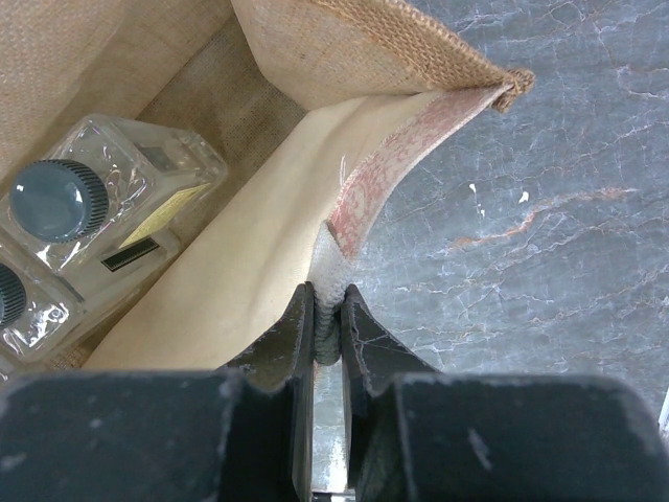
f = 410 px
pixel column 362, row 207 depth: 12.3 cm
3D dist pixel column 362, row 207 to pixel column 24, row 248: 17.7 cm
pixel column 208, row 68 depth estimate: 32.3 cm
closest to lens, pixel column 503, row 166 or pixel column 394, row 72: pixel column 394, row 72
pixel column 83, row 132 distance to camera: 18.0 cm
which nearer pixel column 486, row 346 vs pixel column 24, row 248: pixel column 24, row 248
